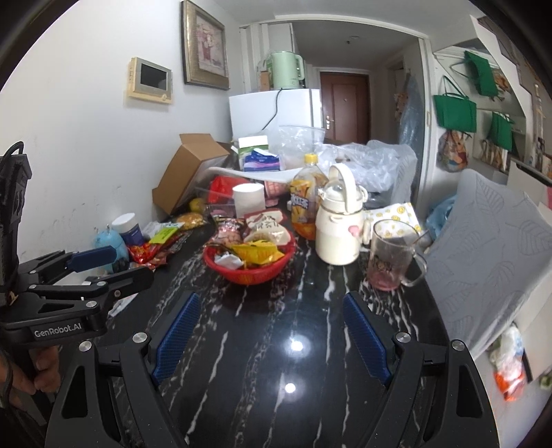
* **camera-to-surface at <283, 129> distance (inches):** 29
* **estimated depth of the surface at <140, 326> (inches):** 12
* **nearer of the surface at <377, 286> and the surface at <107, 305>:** surface at <107, 305>
